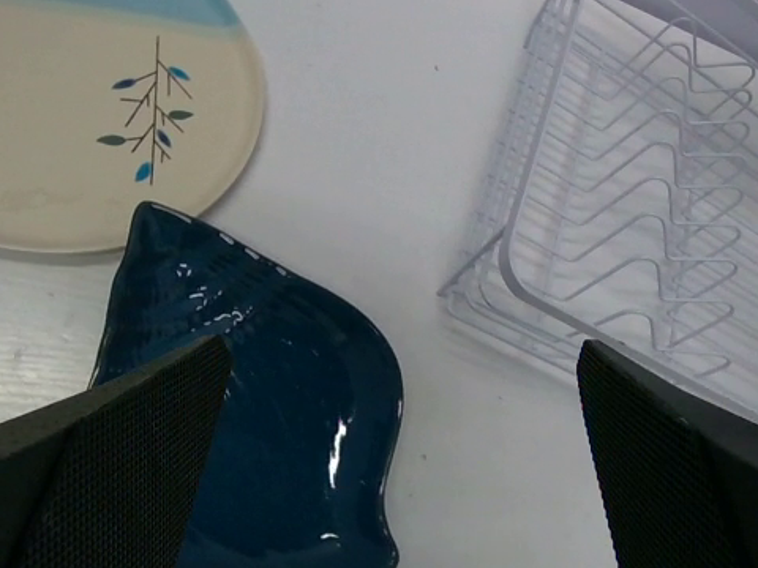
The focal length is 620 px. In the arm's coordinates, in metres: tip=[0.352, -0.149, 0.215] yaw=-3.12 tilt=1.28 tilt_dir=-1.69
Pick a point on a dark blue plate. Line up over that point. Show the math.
Dark blue plate: pixel (261, 445)
Where the gripper would land: (253, 428)
Error right in the image ≈ 0.005 m
Error up in the image ≈ -0.008 m
Image right, in the arm's axes = (cos(yaw), sin(yaw)) = (cos(-3.12), sin(-3.12)) = (-1.000, -0.022)
Image up, in the arm's axes = (-sin(yaw), cos(yaw)) = (0.022, -1.000)
Move = error right · image right + error up · image up = 0.005 · (-1.000, -0.022) + (-0.008) · (0.022, -1.000) = (-0.005, 0.008) m
New position = tip + move = (0.352, -0.149) + (-0.005, 0.008) = (0.347, -0.141) m
Length of the move = √((-0.005)² + 0.008²) = 0.009 m
Lined up before the move (within 0.02 m)? 0.009 < 0.02, so yes
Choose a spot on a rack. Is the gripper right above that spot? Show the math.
Rack: pixel (695, 256)
Where the gripper would land: (253, 428)
Error right in the image ≈ 0.339 m
Error up in the image ≈ 0.161 m
Image right, in the arm's axes = (cos(yaw), sin(yaw)) = (cos(-3.12), sin(-3.12)) = (-1.000, -0.022)
Image up, in the arm's axes = (-sin(yaw), cos(yaw)) = (0.022, -1.000)
Move = error right · image right + error up · image up = 0.339 · (-1.000, -0.022) + 0.161 · (0.022, -1.000) = (-0.335, -0.168) m
New position = tip + move = (0.352, -0.149) + (-0.335, -0.168) = (0.017, -0.317) m
Length of the move = √((-0.335)² + (-0.168)²) = 0.375 m
Lined up (within 0.02 m)? 0.375 ≥ 0.02, so no
